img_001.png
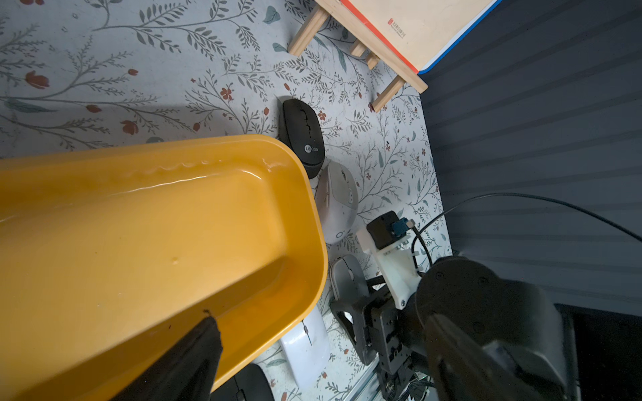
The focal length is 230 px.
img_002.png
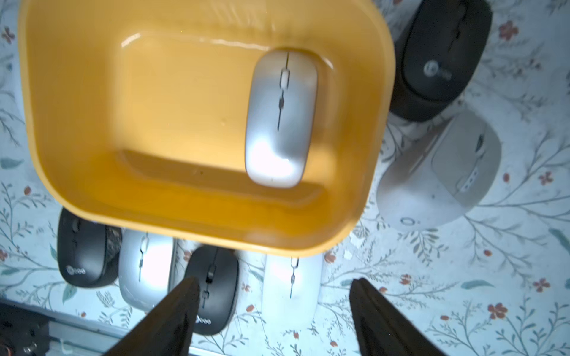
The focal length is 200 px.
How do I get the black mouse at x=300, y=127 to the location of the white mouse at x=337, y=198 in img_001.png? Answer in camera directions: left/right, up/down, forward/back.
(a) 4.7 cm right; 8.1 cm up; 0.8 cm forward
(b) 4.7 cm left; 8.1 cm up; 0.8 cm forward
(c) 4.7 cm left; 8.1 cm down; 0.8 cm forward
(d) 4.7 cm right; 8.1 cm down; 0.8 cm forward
(d) 4.7 cm right; 8.1 cm down; 0.8 cm forward
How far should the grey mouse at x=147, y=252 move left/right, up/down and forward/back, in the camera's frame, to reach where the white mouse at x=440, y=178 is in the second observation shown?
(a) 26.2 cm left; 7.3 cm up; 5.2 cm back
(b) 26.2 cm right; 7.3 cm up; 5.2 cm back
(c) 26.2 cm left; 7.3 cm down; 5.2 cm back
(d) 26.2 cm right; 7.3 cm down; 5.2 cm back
(b) 26.2 cm right; 7.3 cm up; 5.2 cm back
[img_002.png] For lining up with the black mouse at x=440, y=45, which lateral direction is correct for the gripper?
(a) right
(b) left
(a) right
